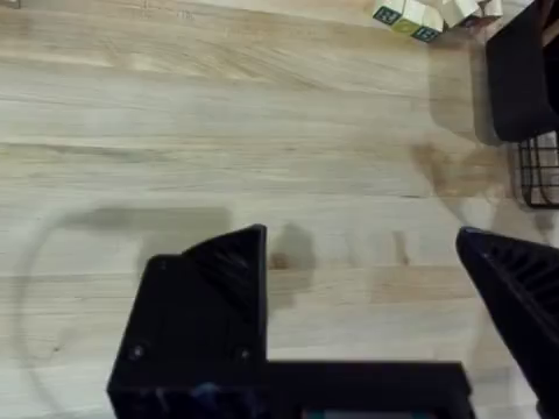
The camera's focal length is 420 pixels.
need distance the spot at pixel [483, 139] to the spot at pixel [37, 213]
[inches]

around 22.8 in

Which is nearer in depth, the spot at pixel [12, 306] or the spot at pixel [268, 114]?

the spot at pixel [12, 306]

Depth reading at the spot at pixel [37, 213] in inches?

around 17.1 in

